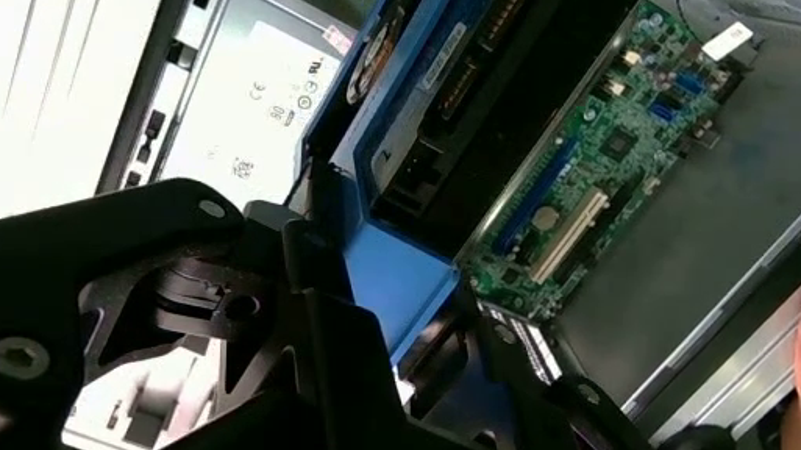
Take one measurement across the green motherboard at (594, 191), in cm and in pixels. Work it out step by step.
Actual size ≈ 23.5 cm
Edge pixels: (512, 309), (698, 43)
Apparent size = √((698 − 512)² + (309 − 43)²) = 325 px
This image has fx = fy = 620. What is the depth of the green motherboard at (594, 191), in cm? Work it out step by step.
Distance = focal length × actual size ÷ apparent size = 620 × 23.5 ÷ 325 = 44.8 cm
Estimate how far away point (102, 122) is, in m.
0.462
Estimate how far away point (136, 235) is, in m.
0.092
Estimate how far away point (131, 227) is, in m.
0.093
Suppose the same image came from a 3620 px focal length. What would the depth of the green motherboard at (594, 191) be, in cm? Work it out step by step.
Distance = focal length × actual size ÷ apparent size = 3620 × 23.5 ÷ 325 = 261.8 cm
